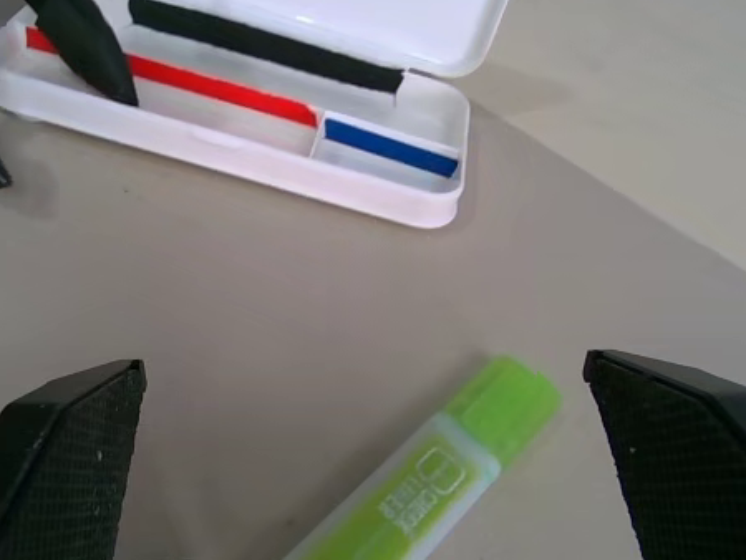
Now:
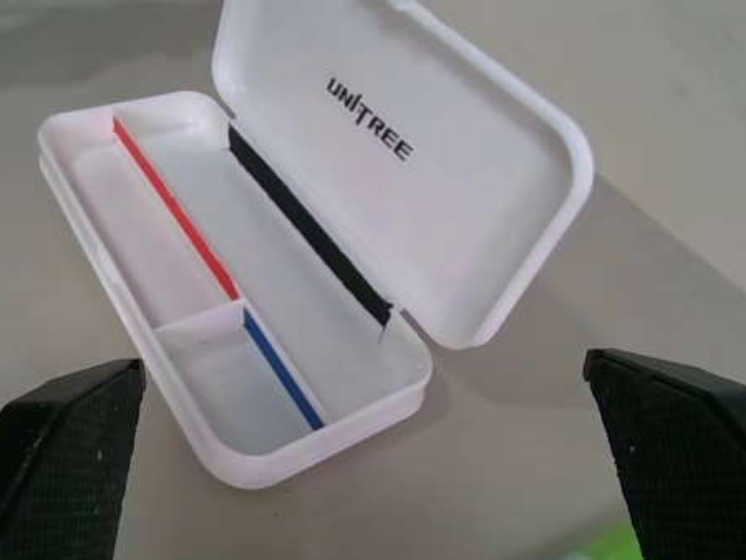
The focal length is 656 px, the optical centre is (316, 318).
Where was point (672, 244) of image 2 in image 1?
[472, 101]
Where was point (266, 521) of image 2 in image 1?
hidden
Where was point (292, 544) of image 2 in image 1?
[149, 482]
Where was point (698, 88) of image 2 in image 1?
out of view
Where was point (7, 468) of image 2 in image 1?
on the gripper
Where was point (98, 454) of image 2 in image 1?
on the gripper
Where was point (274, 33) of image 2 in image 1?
out of view
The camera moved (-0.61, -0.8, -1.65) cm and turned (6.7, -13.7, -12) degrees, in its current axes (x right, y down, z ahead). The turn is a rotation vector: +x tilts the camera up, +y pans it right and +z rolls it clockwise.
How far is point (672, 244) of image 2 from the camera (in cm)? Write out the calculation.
Match in image 1: (472, 101)
Lens distortion: small
Without the rotation = (472, 101) rotated by (-6.7, 13.7, 12) degrees = (681, 222)
Disparity in y = 222 - 244 = -22 px
Pixels from centre = 222 - 318 = -96 px
Depth = (focal length · move down - pixels from centre · move ahead) / disparity = (656 · (-0.8) - (-96) · (-1.65)) / (-22) = (-524.8 - 158.4) / (-22) = -683.2 / (-22) = 31.1 cm
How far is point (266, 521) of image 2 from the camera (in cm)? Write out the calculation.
Match in image 1: hidden, so can't triangulate
Depth by eye ≈ 19.2 cm
